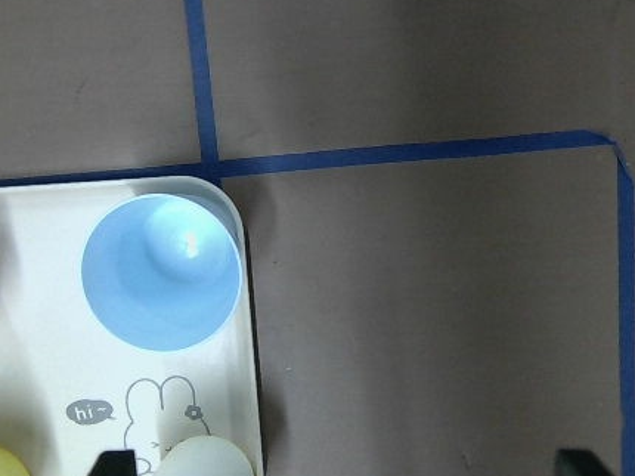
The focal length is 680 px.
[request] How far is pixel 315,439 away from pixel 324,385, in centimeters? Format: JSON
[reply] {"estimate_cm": 3.6}
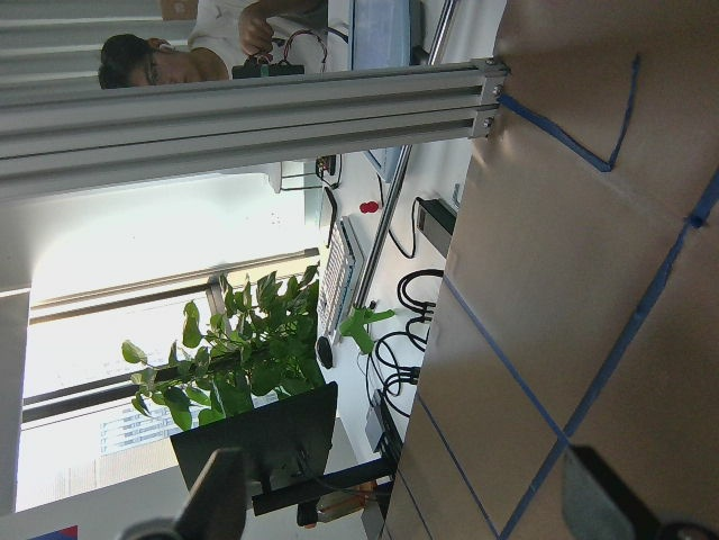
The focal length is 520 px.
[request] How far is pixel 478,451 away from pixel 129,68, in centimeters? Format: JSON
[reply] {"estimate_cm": 114.0}
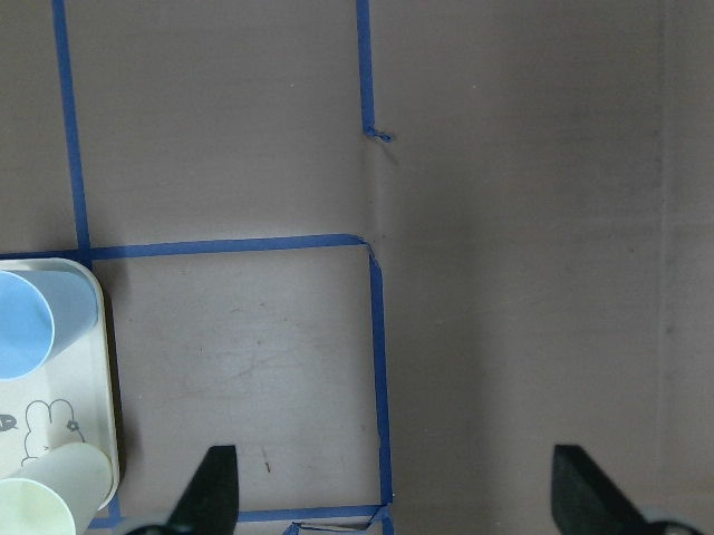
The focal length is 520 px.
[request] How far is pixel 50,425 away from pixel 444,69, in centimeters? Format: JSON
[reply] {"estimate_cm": 45.0}
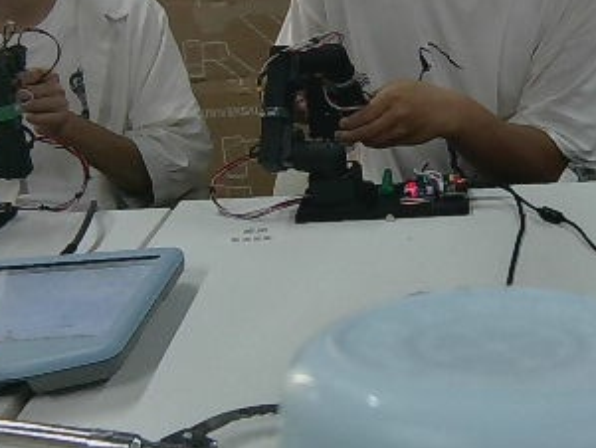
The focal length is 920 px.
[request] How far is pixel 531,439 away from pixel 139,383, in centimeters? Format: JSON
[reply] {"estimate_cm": 69.1}
